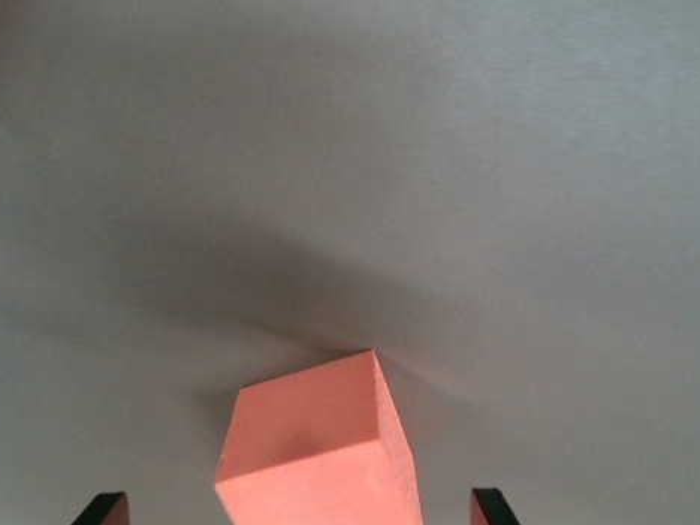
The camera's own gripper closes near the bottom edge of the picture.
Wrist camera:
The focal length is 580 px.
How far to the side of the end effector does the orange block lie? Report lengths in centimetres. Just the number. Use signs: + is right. 0.6
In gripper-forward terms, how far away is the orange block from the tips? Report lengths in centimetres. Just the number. 3.3
